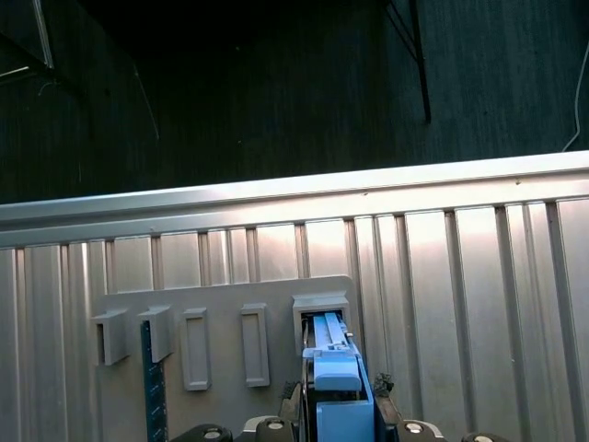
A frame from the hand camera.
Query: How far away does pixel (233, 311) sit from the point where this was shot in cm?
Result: 28.1 centimeters
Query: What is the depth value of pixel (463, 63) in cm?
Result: 109.6 centimeters
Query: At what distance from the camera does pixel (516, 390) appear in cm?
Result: 27.7 centimeters
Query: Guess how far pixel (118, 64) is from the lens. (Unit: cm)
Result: 116.0 centimeters
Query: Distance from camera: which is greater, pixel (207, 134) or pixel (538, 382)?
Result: Pixel (207, 134)
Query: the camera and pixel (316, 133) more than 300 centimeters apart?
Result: No
